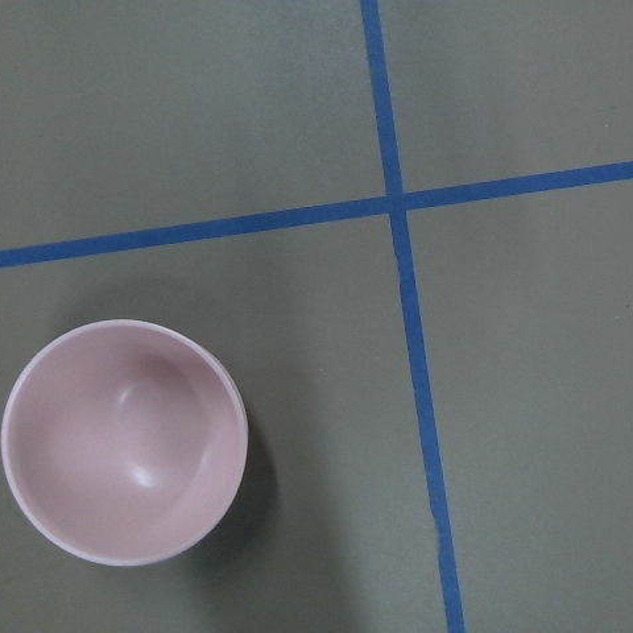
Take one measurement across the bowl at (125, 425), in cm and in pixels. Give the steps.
Physical size ≈ 12.2 cm
Edges: (124, 321), (124, 565)
Apparent size = 565 − 321 = 244 px
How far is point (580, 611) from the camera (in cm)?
35.8
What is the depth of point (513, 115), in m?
0.36
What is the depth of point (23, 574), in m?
0.36
